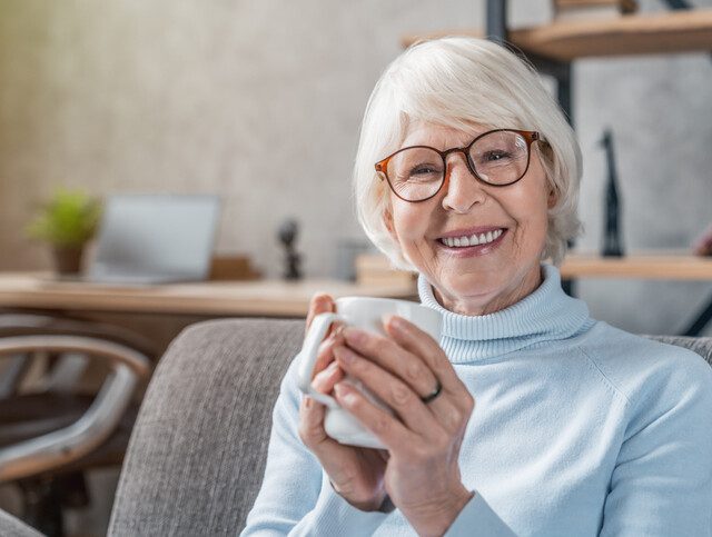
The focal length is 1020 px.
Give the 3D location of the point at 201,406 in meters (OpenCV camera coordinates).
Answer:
(-0.21, 0.19, 1.37)

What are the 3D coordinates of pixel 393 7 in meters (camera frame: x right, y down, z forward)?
(0.10, -0.73, 2.84)

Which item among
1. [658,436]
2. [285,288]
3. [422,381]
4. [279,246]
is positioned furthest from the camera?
[279,246]

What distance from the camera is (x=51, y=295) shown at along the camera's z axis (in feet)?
8.55

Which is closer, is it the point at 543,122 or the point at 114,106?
the point at 543,122

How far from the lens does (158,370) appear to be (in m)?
1.47

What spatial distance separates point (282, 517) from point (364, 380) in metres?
0.39

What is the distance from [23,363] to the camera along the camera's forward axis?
248 centimetres

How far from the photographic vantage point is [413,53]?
1.15m

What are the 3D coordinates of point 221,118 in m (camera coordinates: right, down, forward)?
(-0.41, -0.46, 3.13)

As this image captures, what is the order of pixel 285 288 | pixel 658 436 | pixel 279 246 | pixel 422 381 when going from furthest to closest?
pixel 279 246, pixel 285 288, pixel 658 436, pixel 422 381

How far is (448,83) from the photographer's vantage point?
1.07 m

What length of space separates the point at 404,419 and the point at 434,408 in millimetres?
26

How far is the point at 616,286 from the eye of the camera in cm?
254

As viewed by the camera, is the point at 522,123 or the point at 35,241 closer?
the point at 522,123

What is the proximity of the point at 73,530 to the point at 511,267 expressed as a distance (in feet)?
7.91

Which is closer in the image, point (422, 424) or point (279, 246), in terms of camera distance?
point (422, 424)

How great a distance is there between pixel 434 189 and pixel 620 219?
129cm

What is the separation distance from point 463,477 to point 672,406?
0.22 meters

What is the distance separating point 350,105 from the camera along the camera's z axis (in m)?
2.93

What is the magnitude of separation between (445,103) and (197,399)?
563mm

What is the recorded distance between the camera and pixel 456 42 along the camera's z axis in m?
1.13

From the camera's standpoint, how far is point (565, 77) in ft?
7.59
